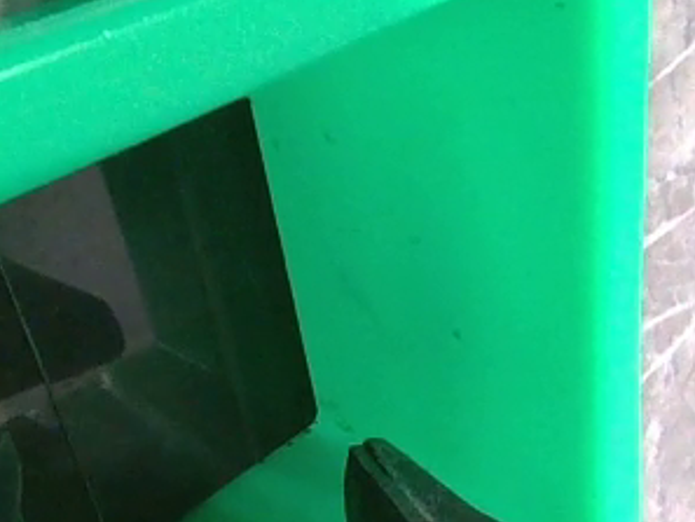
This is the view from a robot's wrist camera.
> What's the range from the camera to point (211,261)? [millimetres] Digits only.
170
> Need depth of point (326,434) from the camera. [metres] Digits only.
0.196
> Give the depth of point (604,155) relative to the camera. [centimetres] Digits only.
12.2
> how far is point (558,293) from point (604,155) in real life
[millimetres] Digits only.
22
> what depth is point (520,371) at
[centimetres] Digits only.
14.7
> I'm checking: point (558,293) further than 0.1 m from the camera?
yes
